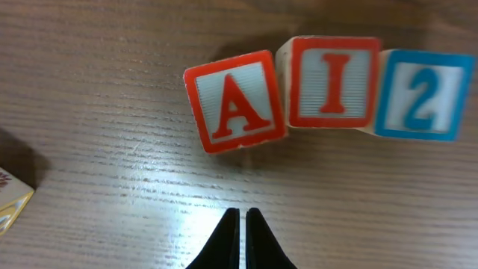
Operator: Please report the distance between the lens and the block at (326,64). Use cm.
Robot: 7.8 cm.
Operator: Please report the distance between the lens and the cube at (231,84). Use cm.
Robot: 8.0 cm.
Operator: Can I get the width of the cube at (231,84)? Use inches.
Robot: That'd be about 1.2 in.
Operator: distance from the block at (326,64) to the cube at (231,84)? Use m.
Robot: approx 0.031 m
